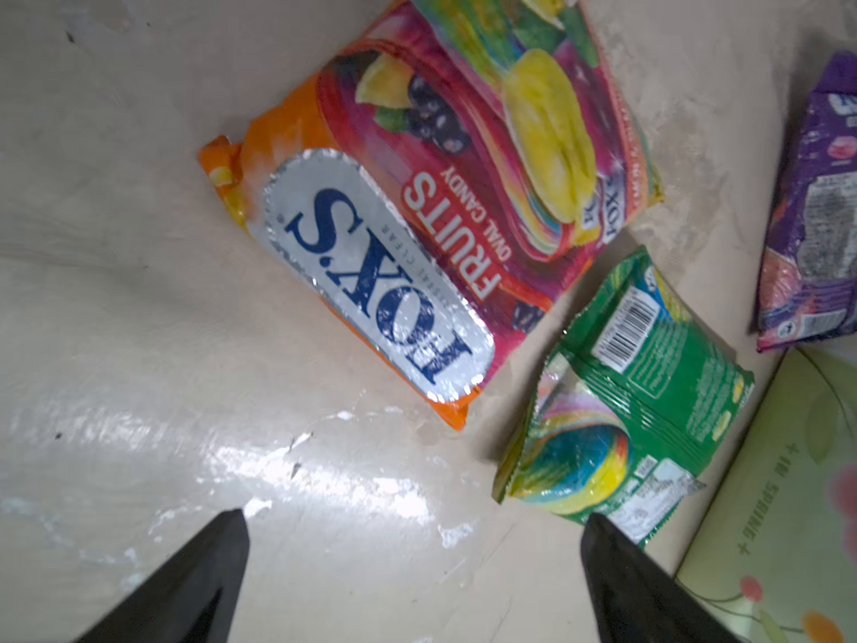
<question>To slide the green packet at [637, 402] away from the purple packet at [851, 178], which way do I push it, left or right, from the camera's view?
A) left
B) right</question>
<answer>A</answer>
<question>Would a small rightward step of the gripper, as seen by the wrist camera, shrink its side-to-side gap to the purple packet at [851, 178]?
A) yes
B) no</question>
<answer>A</answer>
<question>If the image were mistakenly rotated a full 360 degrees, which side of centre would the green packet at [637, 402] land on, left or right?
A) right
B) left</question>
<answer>A</answer>
